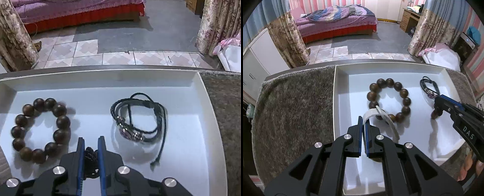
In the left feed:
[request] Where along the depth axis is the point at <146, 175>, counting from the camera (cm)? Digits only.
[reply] 15.5
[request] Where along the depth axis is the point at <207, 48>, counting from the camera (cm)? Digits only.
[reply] 133.3
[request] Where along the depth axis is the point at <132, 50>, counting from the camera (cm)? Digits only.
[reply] 150.9
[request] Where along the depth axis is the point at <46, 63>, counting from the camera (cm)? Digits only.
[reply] 145.5
